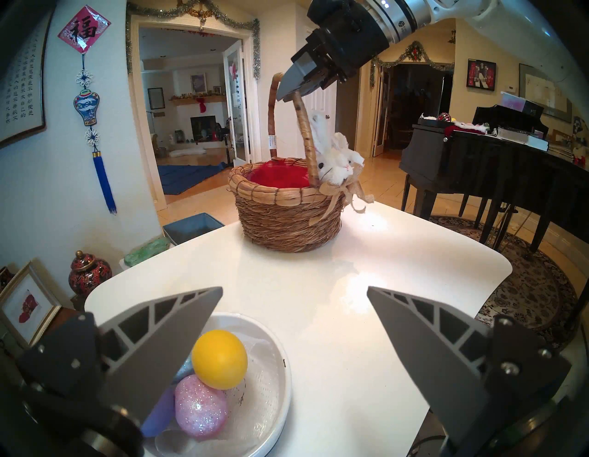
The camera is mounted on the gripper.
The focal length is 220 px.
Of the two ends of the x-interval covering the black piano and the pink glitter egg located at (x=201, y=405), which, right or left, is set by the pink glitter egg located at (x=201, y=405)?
left
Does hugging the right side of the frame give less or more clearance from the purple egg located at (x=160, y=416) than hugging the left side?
more
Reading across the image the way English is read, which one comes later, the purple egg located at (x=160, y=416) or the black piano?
the black piano
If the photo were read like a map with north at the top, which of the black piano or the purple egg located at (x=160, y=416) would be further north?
the black piano
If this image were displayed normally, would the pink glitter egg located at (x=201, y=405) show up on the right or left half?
left
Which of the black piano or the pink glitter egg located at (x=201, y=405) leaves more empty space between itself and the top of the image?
the pink glitter egg
